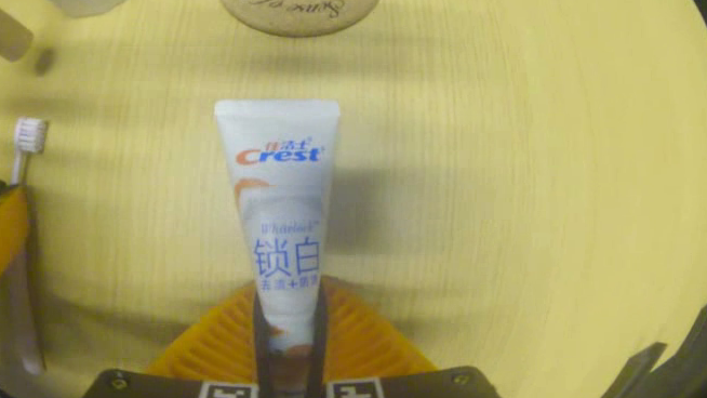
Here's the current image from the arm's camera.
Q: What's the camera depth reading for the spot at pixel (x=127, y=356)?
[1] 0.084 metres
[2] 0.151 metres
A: 2
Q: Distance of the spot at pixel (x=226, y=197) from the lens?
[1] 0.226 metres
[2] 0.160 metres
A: 2
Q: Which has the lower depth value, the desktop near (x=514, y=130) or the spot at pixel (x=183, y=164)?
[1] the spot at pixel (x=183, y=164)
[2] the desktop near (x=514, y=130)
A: 1
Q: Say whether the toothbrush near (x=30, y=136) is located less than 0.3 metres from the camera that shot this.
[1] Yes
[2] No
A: 1
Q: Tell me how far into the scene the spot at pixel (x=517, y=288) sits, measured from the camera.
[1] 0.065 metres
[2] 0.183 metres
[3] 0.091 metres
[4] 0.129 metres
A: 2
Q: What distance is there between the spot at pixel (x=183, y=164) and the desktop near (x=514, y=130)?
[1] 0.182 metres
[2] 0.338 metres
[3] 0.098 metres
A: 1
